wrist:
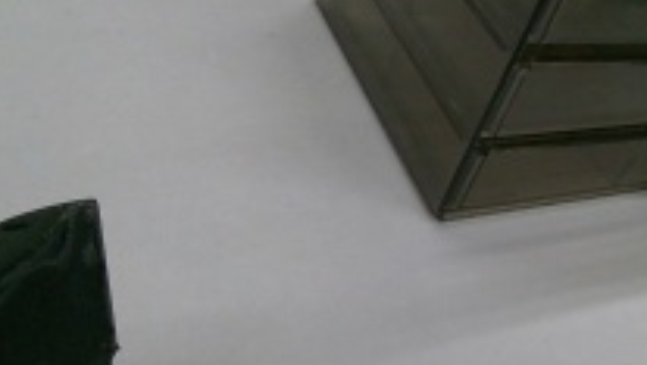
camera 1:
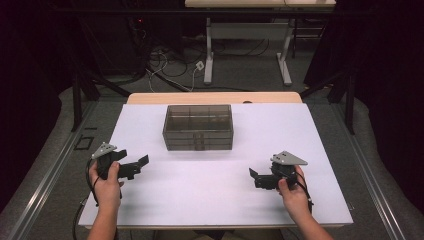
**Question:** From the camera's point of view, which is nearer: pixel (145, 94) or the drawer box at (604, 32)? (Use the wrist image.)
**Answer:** The drawer box at (604, 32)

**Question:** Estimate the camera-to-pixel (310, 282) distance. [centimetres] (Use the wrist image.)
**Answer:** 20.3 centimeters

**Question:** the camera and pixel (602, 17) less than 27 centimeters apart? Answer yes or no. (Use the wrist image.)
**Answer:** Yes

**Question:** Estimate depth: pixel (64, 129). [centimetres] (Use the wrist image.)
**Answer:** 22.5 centimeters

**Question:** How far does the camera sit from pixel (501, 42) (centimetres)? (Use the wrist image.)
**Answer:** 18.4 centimeters

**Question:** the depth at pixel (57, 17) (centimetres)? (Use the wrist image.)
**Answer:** 26.3 centimeters

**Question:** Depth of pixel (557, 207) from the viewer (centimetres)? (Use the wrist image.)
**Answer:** 24.7 centimeters

